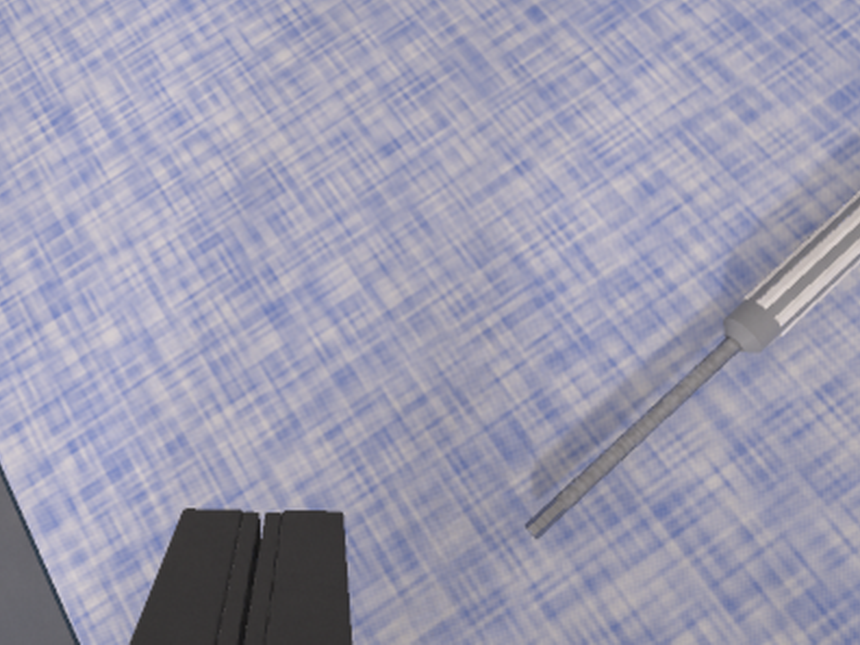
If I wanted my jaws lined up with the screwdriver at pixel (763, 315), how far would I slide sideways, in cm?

11.2 to the right

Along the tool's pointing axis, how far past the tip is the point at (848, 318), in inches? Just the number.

4.8

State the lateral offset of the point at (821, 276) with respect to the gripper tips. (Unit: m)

0.127 to the right

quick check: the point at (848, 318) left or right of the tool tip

right

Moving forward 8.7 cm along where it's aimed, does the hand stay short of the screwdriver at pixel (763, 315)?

Yes.

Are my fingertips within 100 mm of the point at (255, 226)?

No.

